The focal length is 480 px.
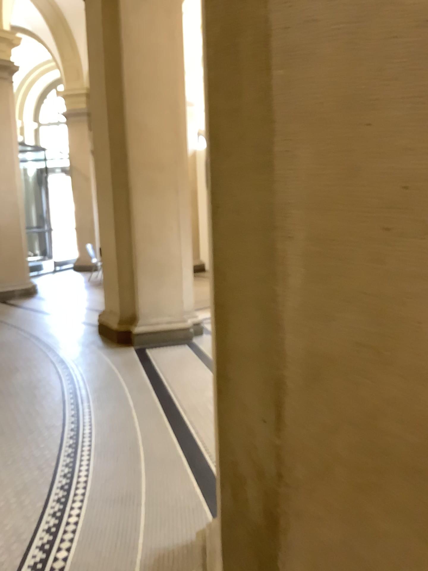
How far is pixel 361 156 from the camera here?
885 mm

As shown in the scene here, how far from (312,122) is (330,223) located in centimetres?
19

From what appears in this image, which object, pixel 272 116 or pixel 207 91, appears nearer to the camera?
pixel 272 116

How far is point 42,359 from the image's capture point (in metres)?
4.86

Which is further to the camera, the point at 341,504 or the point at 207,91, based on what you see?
the point at 207,91

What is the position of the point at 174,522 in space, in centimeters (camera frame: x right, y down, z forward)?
(-20, 114, 231)

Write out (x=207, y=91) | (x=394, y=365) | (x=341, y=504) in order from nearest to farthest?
(x=394, y=365)
(x=341, y=504)
(x=207, y=91)

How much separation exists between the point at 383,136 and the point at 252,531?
102 cm

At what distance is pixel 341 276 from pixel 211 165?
1.59 ft

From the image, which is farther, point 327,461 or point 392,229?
point 327,461

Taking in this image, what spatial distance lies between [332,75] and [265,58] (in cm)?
26

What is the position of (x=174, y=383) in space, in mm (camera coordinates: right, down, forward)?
(-355, 864, 4172)

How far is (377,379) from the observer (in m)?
0.94

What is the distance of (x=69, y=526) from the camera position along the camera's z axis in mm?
2312

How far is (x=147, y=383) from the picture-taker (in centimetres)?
418

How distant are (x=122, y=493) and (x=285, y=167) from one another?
221cm

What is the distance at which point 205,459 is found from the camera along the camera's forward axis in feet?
9.41

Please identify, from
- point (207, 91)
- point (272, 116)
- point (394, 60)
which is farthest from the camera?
point (207, 91)

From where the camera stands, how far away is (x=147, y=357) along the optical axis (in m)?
4.91

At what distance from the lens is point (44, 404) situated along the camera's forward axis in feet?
12.4

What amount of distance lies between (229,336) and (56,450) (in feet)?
7.54

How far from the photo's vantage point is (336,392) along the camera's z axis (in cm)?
96

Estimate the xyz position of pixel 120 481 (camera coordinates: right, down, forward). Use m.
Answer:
(-0.52, 1.10, 2.67)
